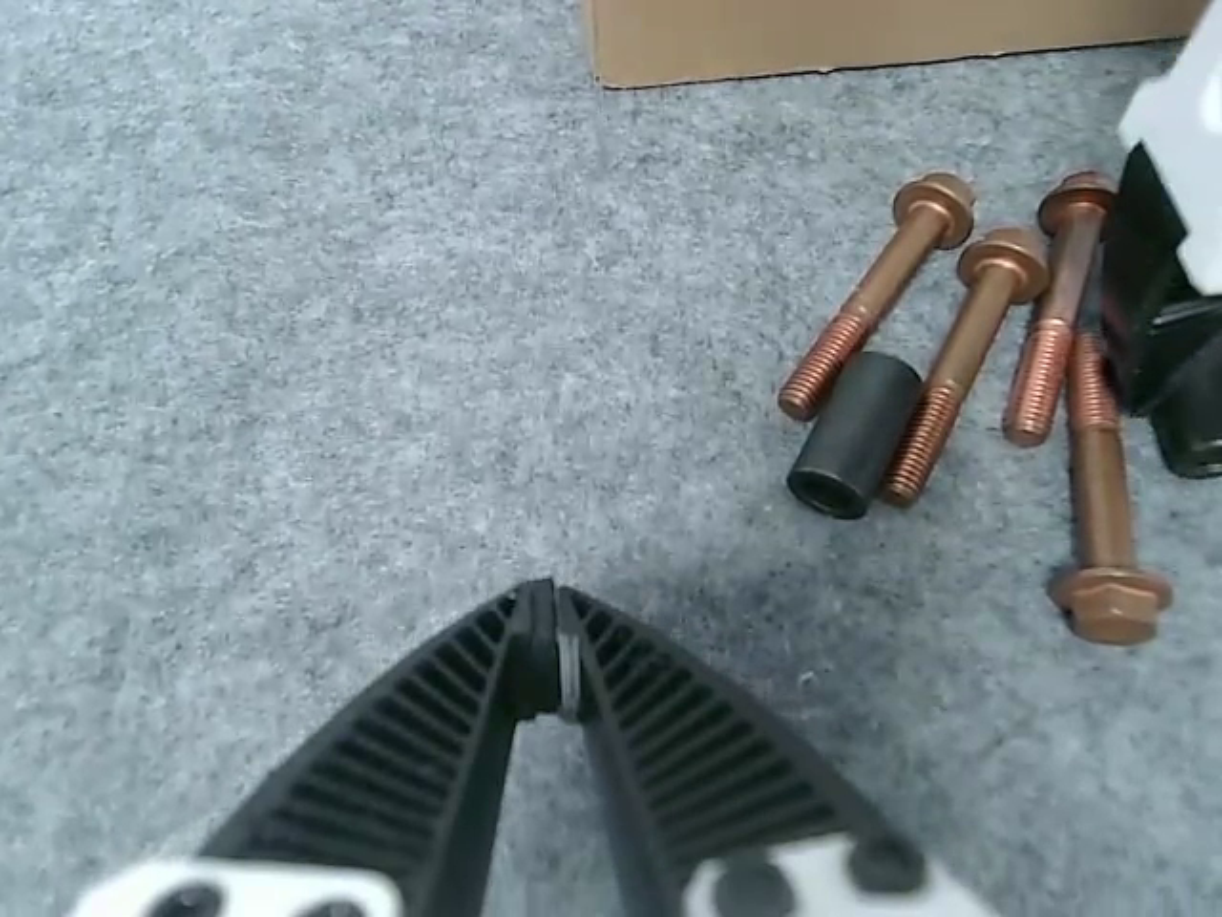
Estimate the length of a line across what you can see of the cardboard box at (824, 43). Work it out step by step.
Physical span ~ 15.8 cm
Endpoints: (592, 43), (1123, 43)
Apparent span = 1123 - 592 = 531 px
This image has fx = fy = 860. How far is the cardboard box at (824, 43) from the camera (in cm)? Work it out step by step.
Distance = focal length * physical span / apparent span = 860 * 15.8 / 531 = 25.6 cm
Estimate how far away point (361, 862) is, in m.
0.079
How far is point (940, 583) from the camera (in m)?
0.182
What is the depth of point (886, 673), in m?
0.173
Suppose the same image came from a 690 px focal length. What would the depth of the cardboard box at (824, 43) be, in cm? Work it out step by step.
Distance = focal length * physical span / apparent span = 690 * 15.8 / 531 = 20.5 cm
